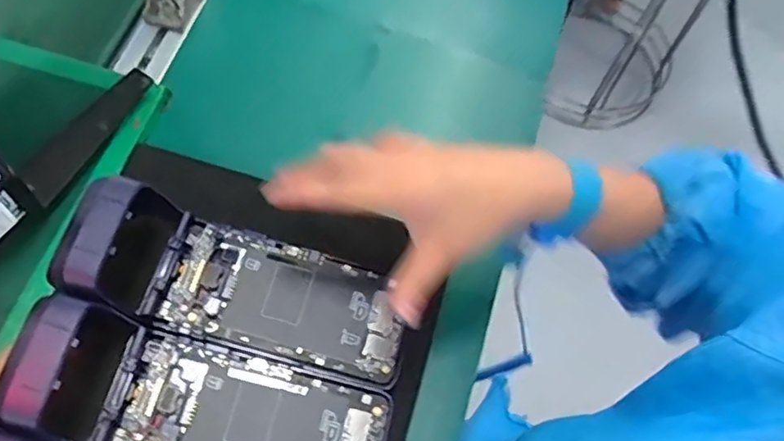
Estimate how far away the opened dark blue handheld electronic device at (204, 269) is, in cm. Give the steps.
Endpoints: (67, 227), (400, 350)
True span ≈ 22.2 cm
Apparent span = √((400 - 67)² + (350 - 227)²) = 355 px
Focal length ≈ 610 px
Depth = focal length · true span / apparent span = 610 · 22.2 / 355 = 38.1 cm
